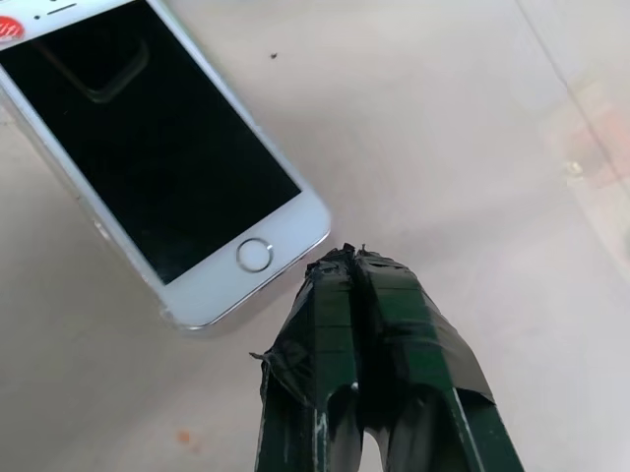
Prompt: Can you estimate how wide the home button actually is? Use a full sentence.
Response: The home button is roughly 1.1 centimeters across.

